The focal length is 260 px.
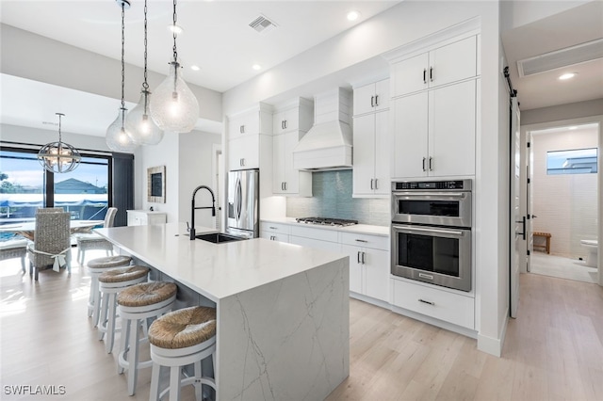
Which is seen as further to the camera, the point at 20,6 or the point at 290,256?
the point at 20,6

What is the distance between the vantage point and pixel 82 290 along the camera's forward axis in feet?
11.9

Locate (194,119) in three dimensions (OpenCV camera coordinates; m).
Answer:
(-0.88, -0.67, 2.17)

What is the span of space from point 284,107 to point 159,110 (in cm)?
260

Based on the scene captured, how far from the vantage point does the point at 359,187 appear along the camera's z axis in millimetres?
3436

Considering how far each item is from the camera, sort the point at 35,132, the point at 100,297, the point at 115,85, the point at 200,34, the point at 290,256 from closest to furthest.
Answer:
the point at 290,256 < the point at 100,297 < the point at 200,34 < the point at 115,85 < the point at 35,132

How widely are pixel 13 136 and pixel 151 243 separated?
610 cm

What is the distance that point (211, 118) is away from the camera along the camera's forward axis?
494cm

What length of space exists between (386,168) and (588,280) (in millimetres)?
3847

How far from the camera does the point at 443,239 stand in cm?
248

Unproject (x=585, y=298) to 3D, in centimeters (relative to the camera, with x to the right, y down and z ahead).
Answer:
(362, 126, 338)

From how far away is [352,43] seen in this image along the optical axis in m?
3.04

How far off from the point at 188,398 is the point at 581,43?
4.35 m

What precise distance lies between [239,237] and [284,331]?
1424 millimetres

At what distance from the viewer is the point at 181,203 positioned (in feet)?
18.4

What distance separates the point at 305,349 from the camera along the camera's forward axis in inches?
62.2

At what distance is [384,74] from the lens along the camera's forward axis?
313 cm

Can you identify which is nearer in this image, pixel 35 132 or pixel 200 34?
pixel 200 34

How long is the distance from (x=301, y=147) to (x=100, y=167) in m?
6.01

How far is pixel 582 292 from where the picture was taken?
3.60 meters

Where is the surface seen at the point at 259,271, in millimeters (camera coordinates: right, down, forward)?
(-239, 406, 1514)

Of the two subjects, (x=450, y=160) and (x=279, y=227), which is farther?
(x=279, y=227)

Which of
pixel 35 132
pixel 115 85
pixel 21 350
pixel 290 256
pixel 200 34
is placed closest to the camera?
pixel 290 256
